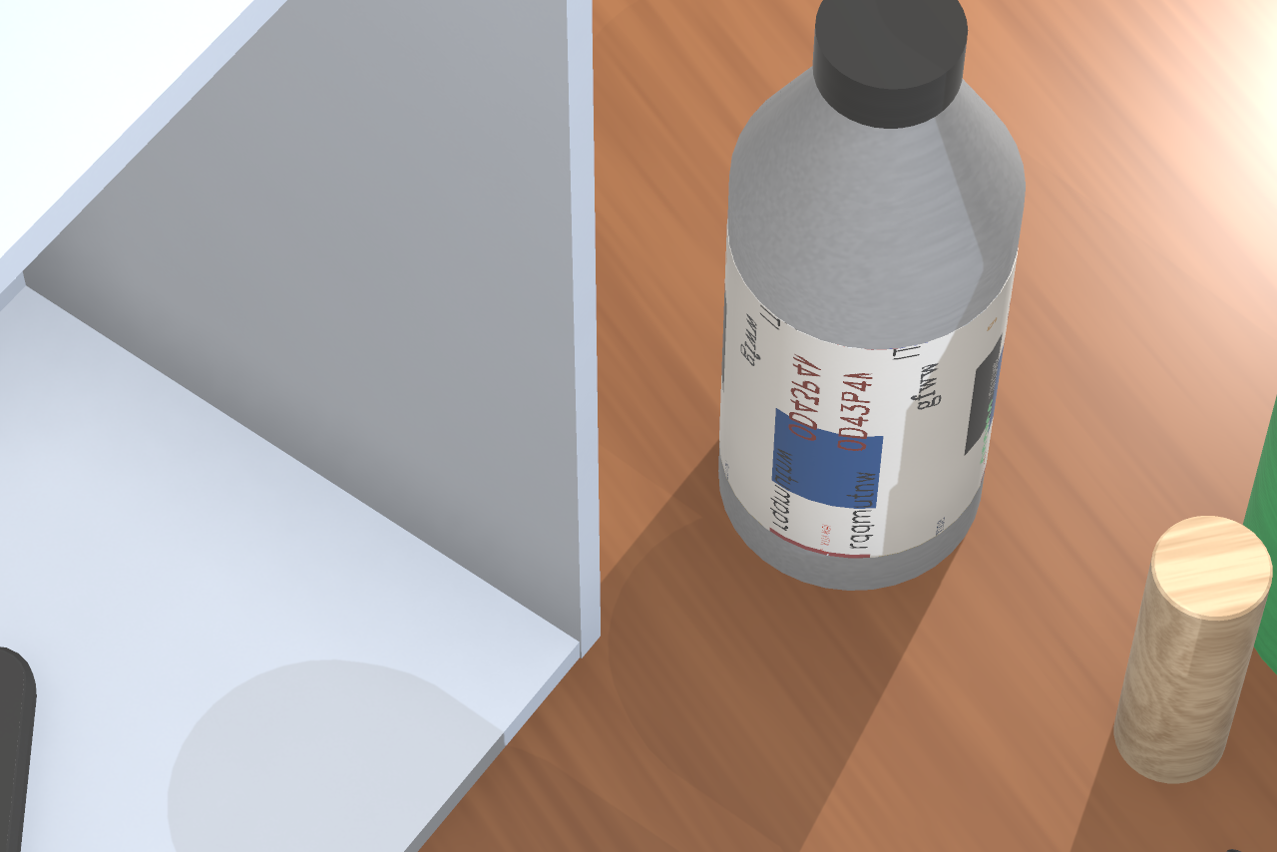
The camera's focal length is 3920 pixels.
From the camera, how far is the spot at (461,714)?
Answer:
87.4 cm
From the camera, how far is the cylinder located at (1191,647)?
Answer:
82.0 cm
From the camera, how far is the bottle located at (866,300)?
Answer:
79.8 cm
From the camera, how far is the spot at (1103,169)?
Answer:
96.1 cm
